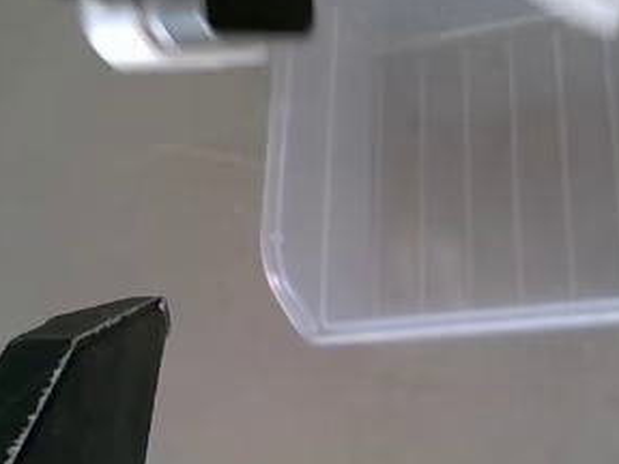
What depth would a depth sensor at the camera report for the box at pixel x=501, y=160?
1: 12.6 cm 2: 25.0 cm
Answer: 2
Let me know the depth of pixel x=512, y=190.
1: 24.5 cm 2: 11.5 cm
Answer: 1
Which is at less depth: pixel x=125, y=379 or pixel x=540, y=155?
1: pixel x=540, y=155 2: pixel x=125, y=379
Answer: 2
